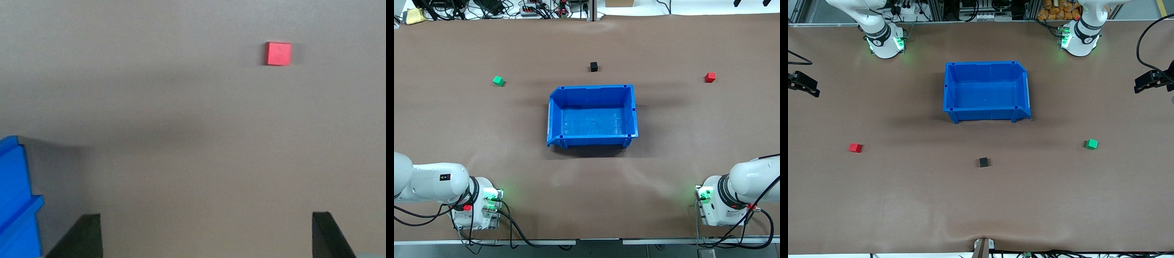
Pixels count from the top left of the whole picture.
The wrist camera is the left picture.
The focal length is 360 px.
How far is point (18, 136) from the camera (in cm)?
63.0
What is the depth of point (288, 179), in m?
0.654
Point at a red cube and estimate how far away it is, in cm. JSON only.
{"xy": [278, 55], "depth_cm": 58.2}
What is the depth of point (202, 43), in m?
0.608
